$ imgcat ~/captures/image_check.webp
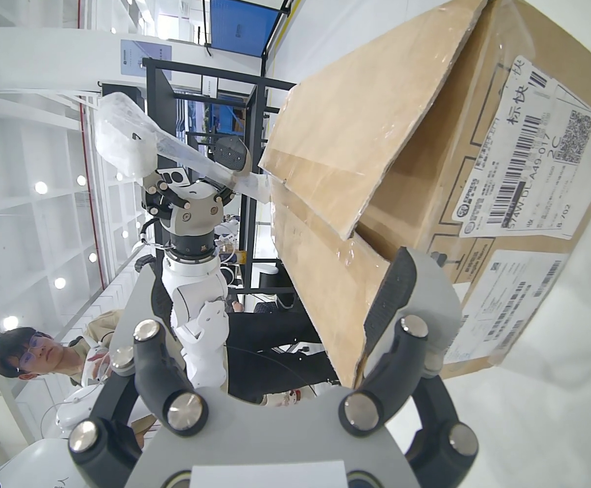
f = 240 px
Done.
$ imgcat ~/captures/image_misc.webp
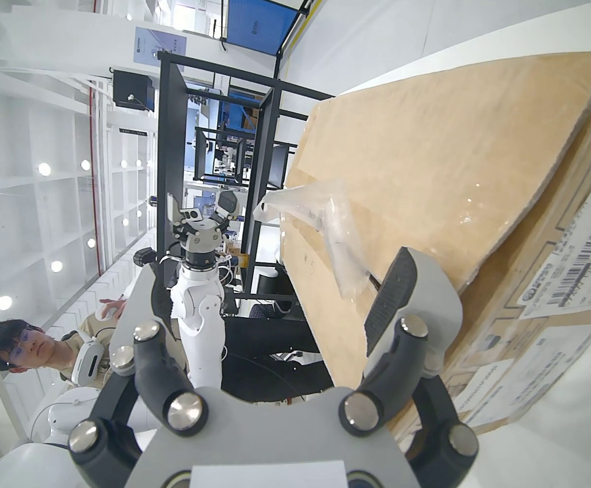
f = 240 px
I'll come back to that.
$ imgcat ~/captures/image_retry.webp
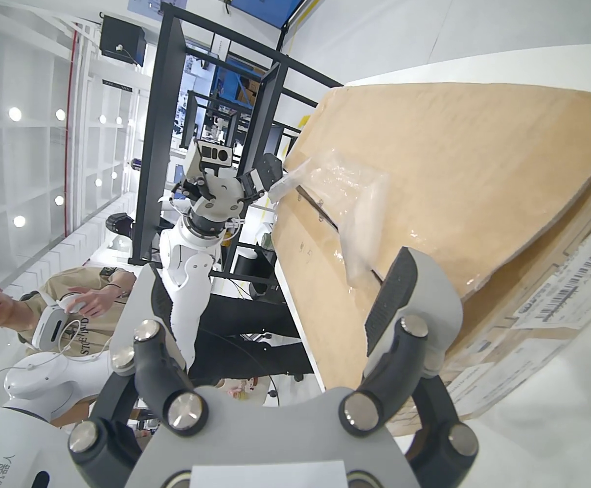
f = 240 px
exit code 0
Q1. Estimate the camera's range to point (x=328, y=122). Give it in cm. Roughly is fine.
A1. 28 centimetres

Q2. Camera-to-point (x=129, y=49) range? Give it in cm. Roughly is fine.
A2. 300 centimetres

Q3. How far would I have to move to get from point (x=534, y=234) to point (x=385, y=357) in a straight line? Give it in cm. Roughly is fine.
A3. 8 centimetres

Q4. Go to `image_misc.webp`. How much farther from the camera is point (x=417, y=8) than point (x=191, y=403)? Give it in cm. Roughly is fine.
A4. 109 centimetres

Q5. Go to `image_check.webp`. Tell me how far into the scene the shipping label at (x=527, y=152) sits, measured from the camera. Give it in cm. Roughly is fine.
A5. 12 centimetres

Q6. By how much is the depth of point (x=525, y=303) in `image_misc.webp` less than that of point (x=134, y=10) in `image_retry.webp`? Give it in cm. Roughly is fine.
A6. 270 centimetres

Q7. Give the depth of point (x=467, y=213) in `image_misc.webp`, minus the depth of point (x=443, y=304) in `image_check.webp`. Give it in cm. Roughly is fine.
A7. 3 centimetres

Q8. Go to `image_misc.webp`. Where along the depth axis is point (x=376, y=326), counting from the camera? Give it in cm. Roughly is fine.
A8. 9 centimetres

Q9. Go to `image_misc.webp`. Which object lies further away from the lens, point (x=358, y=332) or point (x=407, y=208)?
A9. point (x=358, y=332)

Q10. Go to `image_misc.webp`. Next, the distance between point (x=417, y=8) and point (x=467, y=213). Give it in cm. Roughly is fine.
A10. 169 centimetres

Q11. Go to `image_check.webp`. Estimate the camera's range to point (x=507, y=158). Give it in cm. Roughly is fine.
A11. 12 centimetres

